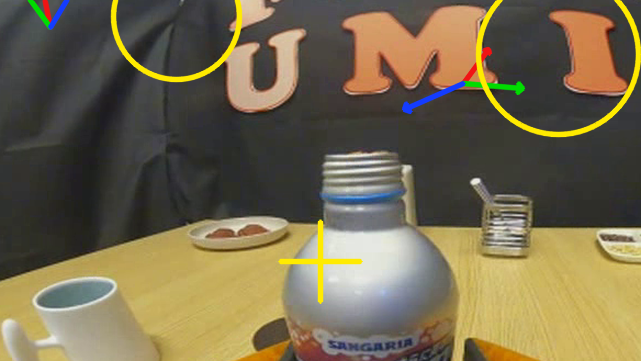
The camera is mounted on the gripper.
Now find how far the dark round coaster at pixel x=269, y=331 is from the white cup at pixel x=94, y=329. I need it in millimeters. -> Straight line: 173 mm.
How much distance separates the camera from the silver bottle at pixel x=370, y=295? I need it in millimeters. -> Roughly 112 mm.
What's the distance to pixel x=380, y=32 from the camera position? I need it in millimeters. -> I'd estimate 856 mm.
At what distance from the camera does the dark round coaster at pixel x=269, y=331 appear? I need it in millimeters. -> Depth: 323 mm.
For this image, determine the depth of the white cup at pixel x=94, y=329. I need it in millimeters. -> Looks like 210 mm.
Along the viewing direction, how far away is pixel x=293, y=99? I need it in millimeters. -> Roughly 972 mm.
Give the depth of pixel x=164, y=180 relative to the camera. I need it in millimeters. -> I'd estimate 1016 mm.
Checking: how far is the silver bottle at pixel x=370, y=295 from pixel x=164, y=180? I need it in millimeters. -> Somewhere around 1030 mm.
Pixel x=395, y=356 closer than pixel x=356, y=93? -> Yes
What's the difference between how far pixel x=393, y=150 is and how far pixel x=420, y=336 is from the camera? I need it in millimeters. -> 767 mm more distance.
